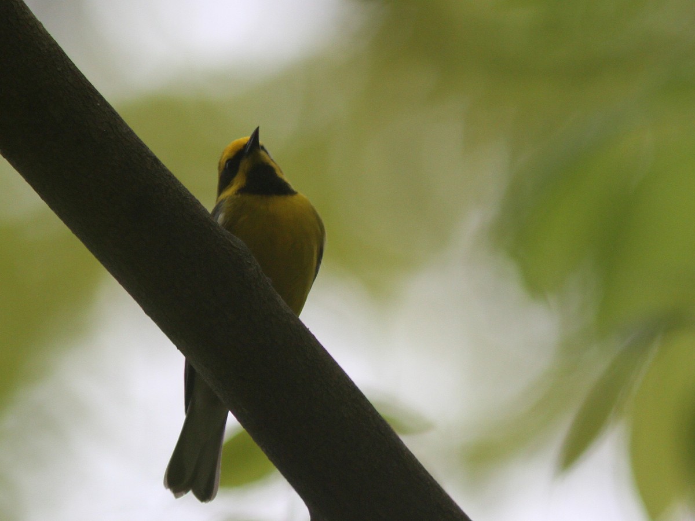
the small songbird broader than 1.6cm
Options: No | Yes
Yes
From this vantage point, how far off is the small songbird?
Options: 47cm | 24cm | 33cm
33cm
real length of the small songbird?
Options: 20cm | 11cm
11cm
